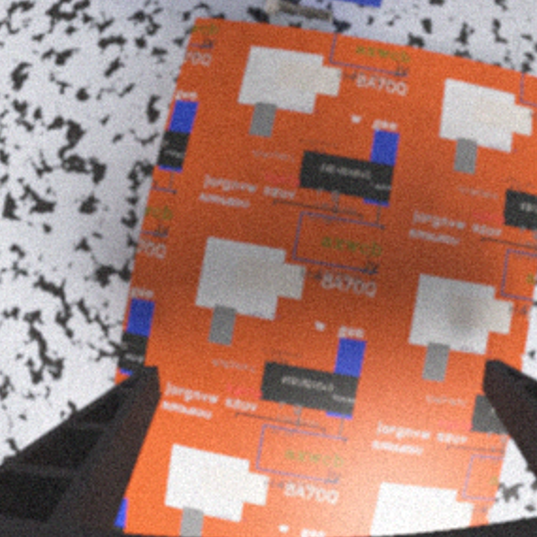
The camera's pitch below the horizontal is 83 deg.
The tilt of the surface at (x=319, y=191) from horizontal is 0 deg.
